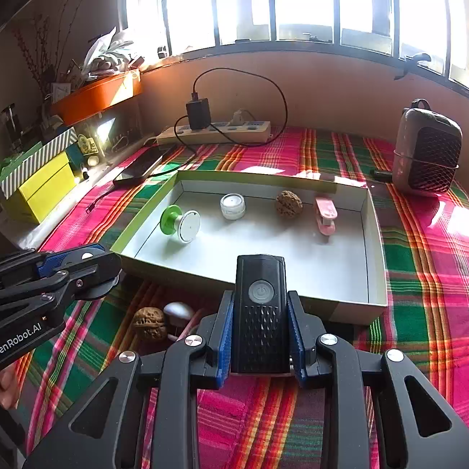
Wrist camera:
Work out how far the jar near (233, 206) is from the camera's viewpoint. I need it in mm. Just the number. 237
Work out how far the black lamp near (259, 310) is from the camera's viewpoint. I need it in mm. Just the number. 104
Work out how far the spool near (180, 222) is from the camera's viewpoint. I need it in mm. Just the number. 204
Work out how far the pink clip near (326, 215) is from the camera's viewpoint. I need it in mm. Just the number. 209
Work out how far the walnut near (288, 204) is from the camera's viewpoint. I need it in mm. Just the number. 227
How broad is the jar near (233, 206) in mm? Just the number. 27
